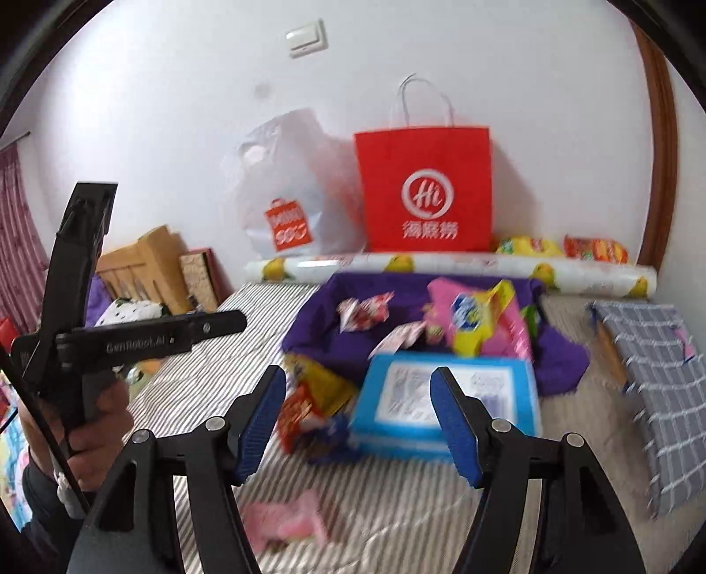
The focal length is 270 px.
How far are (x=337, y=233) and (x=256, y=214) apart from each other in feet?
0.584

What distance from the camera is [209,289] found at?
31.98 inches

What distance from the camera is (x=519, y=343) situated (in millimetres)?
247

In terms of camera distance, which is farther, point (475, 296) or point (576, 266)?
point (576, 266)

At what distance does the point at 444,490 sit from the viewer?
18.5cm

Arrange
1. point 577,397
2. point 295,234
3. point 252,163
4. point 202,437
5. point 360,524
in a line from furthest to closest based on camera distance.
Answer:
point 295,234
point 252,163
point 577,397
point 360,524
point 202,437

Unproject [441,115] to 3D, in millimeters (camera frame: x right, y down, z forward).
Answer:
(157, -353, 414)

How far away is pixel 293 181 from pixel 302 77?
26.5 cm

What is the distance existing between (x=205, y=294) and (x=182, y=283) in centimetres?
12.4

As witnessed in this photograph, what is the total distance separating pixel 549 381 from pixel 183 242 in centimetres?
105.2

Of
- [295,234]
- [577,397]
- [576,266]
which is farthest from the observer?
[295,234]

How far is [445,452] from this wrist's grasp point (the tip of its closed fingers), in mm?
134

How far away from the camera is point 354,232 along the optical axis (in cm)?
51.9

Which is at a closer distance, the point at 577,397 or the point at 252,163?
the point at 577,397

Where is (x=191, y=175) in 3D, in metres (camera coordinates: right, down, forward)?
(-0.500, -0.373, 0.637)

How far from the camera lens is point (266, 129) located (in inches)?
14.55

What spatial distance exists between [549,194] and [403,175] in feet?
1.060

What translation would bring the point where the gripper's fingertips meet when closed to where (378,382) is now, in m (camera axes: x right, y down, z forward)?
(0.017, 0.036, 0.105)

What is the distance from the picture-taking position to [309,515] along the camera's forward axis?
16.2cm

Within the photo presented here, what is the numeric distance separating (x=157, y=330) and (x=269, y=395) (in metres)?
0.072

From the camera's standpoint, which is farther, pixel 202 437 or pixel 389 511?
pixel 389 511

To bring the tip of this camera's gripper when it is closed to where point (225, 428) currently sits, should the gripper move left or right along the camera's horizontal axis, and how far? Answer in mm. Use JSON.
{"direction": "left", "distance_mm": 43}

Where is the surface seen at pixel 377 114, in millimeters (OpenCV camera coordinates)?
(37, -367, 445)

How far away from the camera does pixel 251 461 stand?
0.231 feet

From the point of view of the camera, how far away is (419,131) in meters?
0.362

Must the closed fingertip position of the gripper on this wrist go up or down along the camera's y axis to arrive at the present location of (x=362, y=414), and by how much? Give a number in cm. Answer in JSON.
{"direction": "down", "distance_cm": 5.7}

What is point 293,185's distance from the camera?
44.0 centimetres
